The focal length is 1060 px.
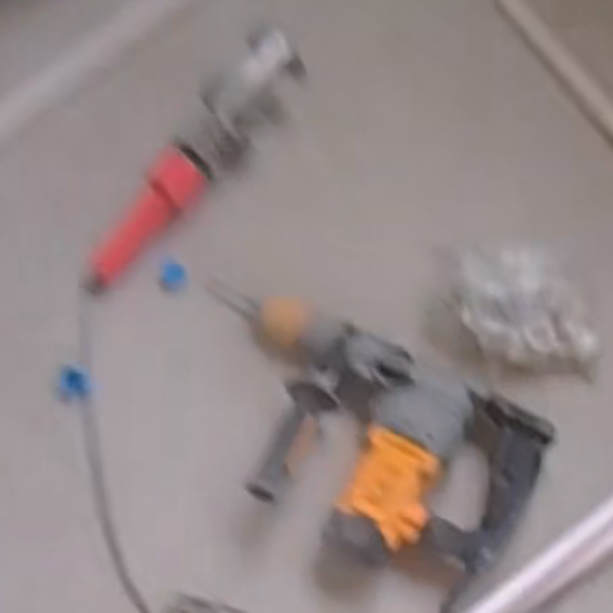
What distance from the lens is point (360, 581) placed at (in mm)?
1156

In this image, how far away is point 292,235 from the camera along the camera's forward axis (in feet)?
4.166

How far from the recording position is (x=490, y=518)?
3.779 ft

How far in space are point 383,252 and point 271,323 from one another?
0.165m

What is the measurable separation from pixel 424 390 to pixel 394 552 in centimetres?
18.1

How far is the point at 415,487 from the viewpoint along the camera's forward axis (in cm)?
112.0

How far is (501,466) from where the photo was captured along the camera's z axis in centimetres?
115.4

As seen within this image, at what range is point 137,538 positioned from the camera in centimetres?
119.3

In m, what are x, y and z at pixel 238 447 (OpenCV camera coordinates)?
(-0.076, 0.159, 1.191)

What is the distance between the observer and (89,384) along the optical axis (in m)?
1.231

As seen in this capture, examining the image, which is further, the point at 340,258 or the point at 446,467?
the point at 340,258

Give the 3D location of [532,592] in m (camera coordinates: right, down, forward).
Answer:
(0.250, 0.317, 1.145)

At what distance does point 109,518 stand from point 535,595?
1.590 feet

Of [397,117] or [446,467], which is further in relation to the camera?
[397,117]

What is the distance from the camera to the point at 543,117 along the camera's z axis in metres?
1.266

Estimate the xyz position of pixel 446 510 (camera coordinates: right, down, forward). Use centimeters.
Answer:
(15.5, 22.7, 115.7)

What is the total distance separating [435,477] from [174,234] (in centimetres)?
41.9

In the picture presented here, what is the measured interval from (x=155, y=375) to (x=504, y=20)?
58.6 centimetres

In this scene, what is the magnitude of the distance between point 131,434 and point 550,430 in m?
0.473

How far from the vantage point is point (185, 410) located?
1212 mm
